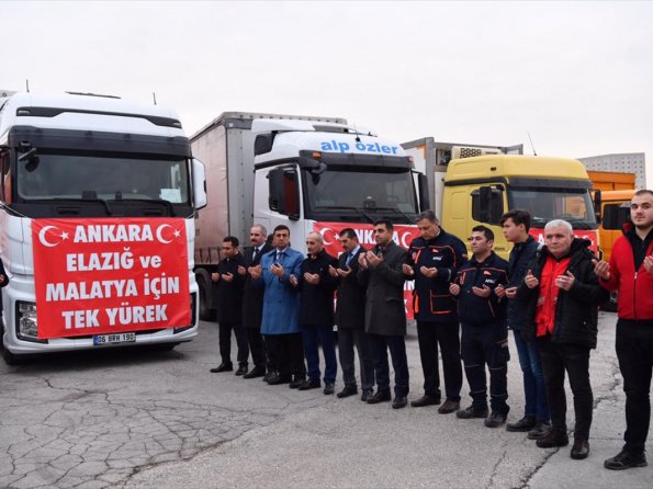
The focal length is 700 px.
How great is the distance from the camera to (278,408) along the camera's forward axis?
695 cm

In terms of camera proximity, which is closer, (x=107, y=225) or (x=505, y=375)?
(x=505, y=375)

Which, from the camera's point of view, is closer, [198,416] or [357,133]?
[198,416]

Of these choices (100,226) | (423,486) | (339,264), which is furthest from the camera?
(100,226)

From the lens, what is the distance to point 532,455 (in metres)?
5.24

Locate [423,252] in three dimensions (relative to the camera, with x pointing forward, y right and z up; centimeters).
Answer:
(677, 93, -8)

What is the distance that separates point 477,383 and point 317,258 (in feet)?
7.48

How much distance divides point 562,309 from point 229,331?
4.90 metres

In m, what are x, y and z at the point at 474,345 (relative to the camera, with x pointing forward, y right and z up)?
(6.31, 1.33, -0.91)

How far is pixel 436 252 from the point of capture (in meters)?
6.69

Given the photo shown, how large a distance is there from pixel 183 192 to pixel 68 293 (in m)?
2.07

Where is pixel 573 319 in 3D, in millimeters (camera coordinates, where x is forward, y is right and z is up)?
(5148, 1800, -548)

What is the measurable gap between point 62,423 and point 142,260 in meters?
3.20

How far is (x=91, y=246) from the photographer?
8.97 metres

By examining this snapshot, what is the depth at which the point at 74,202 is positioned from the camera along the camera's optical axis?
8932mm

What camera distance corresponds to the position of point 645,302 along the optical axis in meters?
4.70

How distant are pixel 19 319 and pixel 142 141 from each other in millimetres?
2799

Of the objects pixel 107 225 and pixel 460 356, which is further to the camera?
pixel 107 225

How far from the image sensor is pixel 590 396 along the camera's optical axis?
5279 millimetres

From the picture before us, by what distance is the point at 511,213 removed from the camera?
19.6 feet

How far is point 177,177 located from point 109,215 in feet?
3.70

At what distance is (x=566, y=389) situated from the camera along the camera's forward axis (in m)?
7.44

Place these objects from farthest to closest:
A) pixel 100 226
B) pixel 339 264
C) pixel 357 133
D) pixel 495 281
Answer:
pixel 357 133
pixel 100 226
pixel 339 264
pixel 495 281
